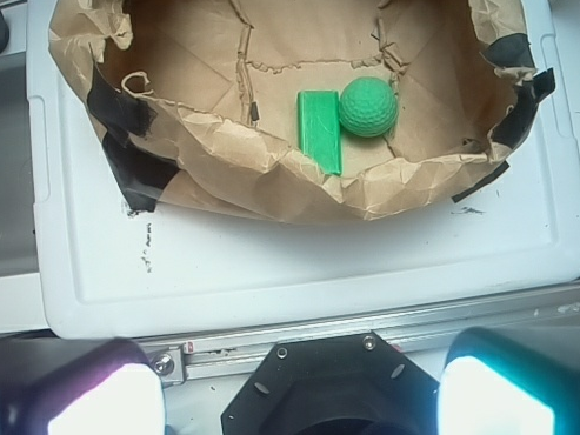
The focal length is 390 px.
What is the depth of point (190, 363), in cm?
29.0
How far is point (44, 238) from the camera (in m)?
0.297
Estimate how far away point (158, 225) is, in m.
0.296
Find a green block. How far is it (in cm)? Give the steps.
Position in the image: (318, 128)
Endpoints: (297, 134), (340, 132)
Size in the image = sqrt((340 - 297)^2 + (134 - 132)^2) = 43 px
Actual size ≈ 3.1 cm
Depth = focal length * actual size / size in the image = 390 * 3.1 / 43 = 28.1 cm
